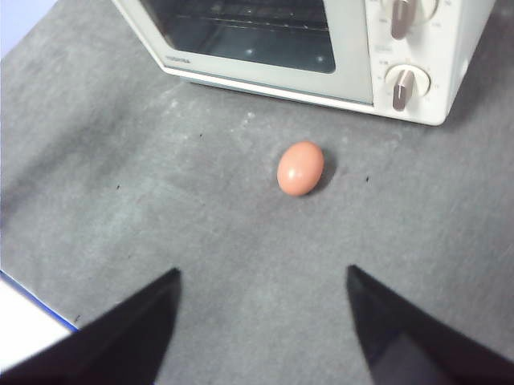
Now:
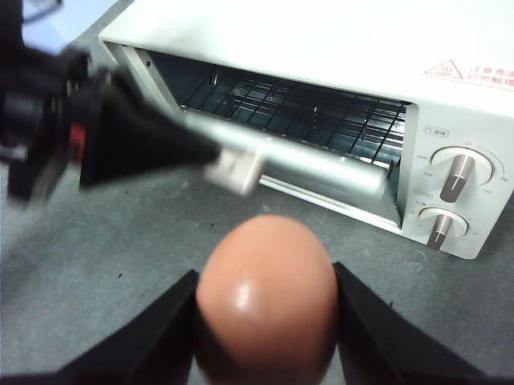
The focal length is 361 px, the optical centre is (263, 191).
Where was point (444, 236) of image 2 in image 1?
[407, 91]
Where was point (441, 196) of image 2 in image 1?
[393, 36]
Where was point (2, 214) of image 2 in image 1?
[9, 151]
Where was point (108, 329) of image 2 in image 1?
[110, 231]
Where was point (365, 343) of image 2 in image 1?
on the gripper
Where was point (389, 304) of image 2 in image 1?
[365, 179]
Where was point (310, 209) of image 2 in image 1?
[292, 111]
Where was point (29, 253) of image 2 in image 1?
[35, 179]
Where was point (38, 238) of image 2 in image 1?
[43, 166]
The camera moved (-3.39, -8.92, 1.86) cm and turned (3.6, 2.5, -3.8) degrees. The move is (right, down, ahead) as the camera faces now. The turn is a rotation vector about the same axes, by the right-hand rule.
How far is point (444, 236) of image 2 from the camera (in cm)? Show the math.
Same point in image 1: (407, 91)
Lens distortion: small
Corrected for the turn = (407, 91) rotated by (-3.6, -2.5, 3.8) degrees = (392, 125)
Disparity in y = 125 - 236 = -111 px
Pixels from centre = 125 - 191 = -66 px
Depth = (focal length · move down - pixels from centre · move ahead) / disparity = (361 · (-8.92) - (-66) · 1.86) / (-111) = (-3220.12 - (-122.76)) / (-111) = -3097.36 / (-111) = 27.9 cm
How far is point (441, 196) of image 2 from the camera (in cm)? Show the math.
Same point in image 1: (393, 36)
Lens distortion: small
Corrected for the turn = (393, 36) rotated by (-3.6, -2.5, 3.8) degrees = (381, 72)
Disparity in y = 72 - 196 = -124 px
Pixels from centre = 72 - 191 = -119 px
Depth = (focal length · move down - pixels from centre · move ahead) / disparity = (361 · (-8.92) - (-119) · 1.86) / (-124) = (-3220.12 - (-221.34)) / (-124) = -2998.78 / (-124) = 24.2 cm
